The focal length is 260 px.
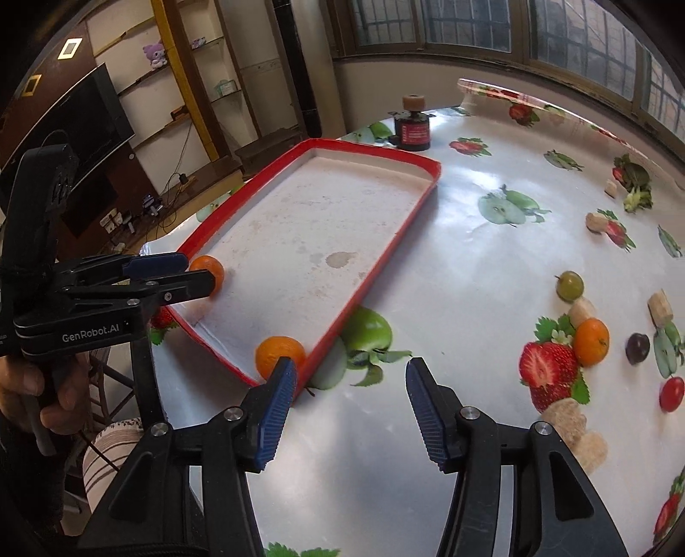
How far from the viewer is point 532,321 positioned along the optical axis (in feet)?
0.572

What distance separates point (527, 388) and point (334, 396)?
13.8 centimetres

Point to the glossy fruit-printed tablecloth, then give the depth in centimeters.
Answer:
(471, 256), 22.2 centimeters

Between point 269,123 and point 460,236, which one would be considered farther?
point 269,123

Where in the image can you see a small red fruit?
(671, 393)

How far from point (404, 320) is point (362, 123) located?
2.133 metres

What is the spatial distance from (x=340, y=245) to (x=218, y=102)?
2.000 meters

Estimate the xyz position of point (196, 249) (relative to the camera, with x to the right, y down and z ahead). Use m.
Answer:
(-0.175, -0.052, 0.263)

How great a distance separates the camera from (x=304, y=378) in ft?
0.540

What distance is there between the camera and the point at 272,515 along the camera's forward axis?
0.407ft

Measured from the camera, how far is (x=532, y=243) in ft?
0.721

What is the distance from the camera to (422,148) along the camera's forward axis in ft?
1.178

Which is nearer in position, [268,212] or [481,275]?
[481,275]

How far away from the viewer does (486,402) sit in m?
0.149

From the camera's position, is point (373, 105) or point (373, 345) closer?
point (373, 345)

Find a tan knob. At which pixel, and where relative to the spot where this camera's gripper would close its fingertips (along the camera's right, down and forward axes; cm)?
(413,103), offset (9.2, -31.5, 17.3)

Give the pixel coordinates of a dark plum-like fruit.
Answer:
(638,348)

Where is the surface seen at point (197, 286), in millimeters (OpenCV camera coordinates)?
(-97, -6, 149)

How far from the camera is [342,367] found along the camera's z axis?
18.3 centimetres

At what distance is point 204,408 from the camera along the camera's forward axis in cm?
17.3

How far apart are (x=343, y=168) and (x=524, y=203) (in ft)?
0.794

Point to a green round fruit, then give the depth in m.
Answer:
[570,285], 0.164 m
